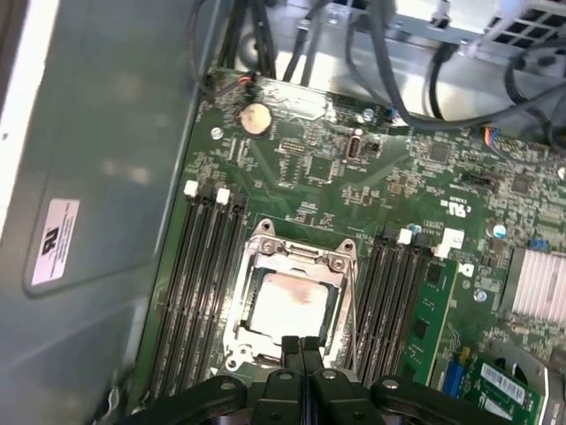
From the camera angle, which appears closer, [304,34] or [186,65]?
[186,65]

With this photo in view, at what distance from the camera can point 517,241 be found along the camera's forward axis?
0.230 metres

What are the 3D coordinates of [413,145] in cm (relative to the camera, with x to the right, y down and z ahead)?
(8.8, -4.7, 23.2)

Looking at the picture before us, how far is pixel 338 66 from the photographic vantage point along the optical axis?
0.246m

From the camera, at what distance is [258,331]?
0.225 metres

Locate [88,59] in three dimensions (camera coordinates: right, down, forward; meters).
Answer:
(-0.063, -0.051, 0.114)

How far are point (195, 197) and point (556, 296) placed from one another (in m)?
0.237

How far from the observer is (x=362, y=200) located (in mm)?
231

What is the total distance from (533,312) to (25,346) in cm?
27.0

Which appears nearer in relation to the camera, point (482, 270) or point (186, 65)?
point (186, 65)

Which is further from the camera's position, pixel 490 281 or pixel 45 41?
pixel 490 281

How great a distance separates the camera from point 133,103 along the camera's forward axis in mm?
154

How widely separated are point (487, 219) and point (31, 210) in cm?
24.7

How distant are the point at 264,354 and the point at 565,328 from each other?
199mm

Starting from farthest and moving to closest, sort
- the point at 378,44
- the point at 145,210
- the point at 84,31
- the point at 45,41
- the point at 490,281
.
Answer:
1. the point at 490,281
2. the point at 145,210
3. the point at 378,44
4. the point at 84,31
5. the point at 45,41

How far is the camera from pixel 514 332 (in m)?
0.229

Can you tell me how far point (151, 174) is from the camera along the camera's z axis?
19.3 centimetres

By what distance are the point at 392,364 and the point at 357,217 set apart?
99 millimetres

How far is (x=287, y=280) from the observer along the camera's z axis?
0.734ft

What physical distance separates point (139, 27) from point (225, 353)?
0.191 metres

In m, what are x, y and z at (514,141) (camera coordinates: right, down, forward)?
(0.155, -0.050, 0.231)

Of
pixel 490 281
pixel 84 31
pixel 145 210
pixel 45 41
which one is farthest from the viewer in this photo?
pixel 490 281

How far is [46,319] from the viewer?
0.129m
